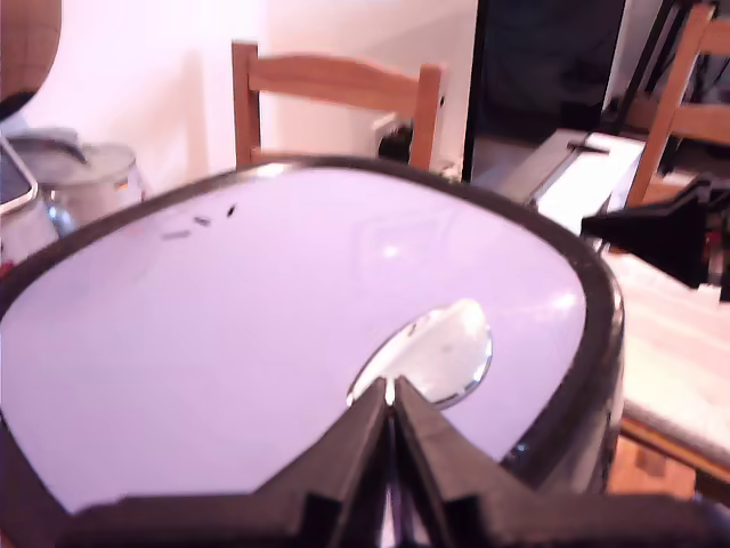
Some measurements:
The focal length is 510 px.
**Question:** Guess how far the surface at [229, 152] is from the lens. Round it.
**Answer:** 85cm.

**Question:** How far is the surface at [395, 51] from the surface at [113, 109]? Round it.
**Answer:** 65cm.

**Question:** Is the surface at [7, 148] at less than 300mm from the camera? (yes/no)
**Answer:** No.

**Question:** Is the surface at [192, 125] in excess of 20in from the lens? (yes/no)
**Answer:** Yes.

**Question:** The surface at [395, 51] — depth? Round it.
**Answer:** 112cm.

